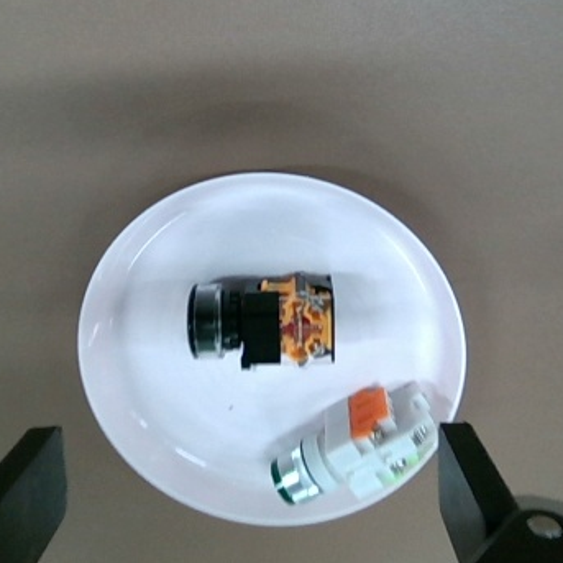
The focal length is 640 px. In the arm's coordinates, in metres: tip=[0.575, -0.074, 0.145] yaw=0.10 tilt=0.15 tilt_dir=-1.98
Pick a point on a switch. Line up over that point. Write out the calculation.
Switch: at (265, 320)
Going straight down, the gripper lands at: (288, 256)
Error right in the image ~ -0.009 m
Error up in the image ~ -0.020 m
Image right, in the arm's axes = (cos(yaw), sin(yaw)) = (cos(0.10), sin(0.10)) = (0.995, 0.100)
Image up, in the arm's axes = (-sin(yaw), cos(yaw)) = (-0.100, 0.995)
Move = error right * image right + error up * image up = -0.009 * (0.995, 0.100) + (-0.020) * (-0.100, 0.995) = (-0.007, -0.021) m
Goal = tip + move = (0.575, -0.074) + (-0.007, -0.021) = (0.568, -0.095) m
Length of the move = sqrt((-0.007)**2 + (-0.021)**2) = 0.022 m
Already lined up (within 0.02 m)? 0.022 >= 0.02, so no
